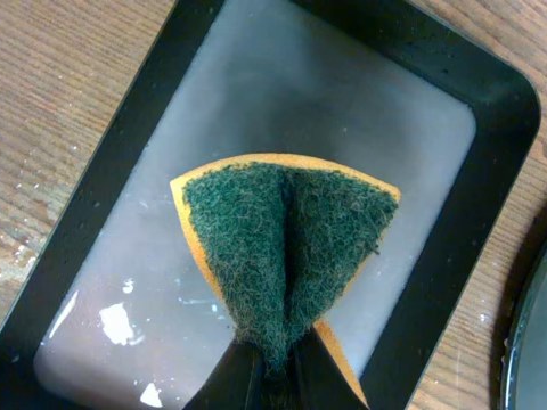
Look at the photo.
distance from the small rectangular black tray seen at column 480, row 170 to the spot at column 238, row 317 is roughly one hundred eighty-five millimetres
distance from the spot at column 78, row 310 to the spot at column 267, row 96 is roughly one hundred fifty-five millimetres
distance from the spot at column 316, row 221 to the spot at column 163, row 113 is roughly one hundred forty-two millimetres
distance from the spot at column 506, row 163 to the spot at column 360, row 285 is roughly one hundred three millimetres
